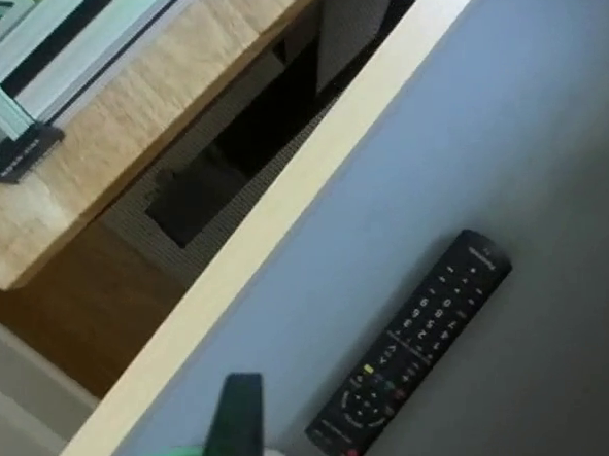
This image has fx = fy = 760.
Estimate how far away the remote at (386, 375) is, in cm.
59.8
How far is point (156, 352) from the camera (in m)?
0.431
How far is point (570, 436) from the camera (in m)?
0.634
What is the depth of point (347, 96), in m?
0.415
